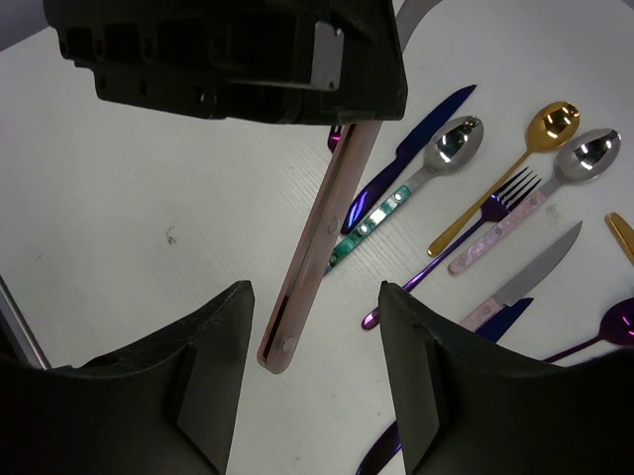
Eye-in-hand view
> How far is it from the spot at [443, 174] over to the spot at [401, 143] (m)?
0.050
> What's the camera depth reading for the spot at [445, 41] (m)?
0.417
> please estimate depth for the spot at [211, 186]
Give it in m.
0.365
